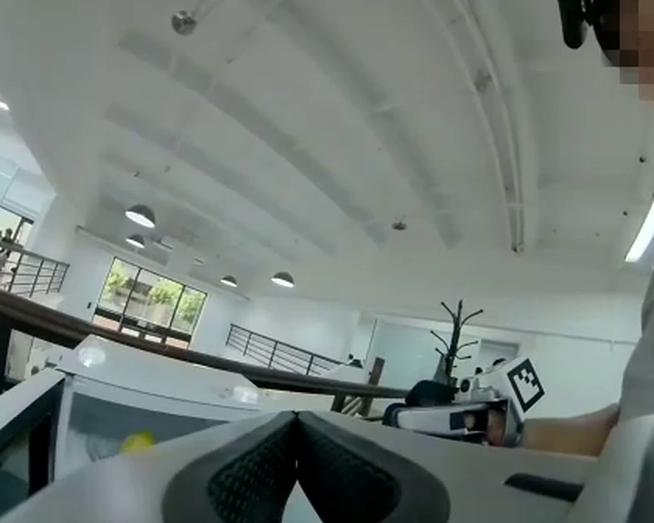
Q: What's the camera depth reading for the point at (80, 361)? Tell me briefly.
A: Maybe 23 centimeters.
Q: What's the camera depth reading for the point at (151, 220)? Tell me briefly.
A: Maybe 312 centimeters.
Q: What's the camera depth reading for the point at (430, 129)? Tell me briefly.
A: Maybe 248 centimeters.
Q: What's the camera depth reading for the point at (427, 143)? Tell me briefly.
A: Maybe 267 centimeters.
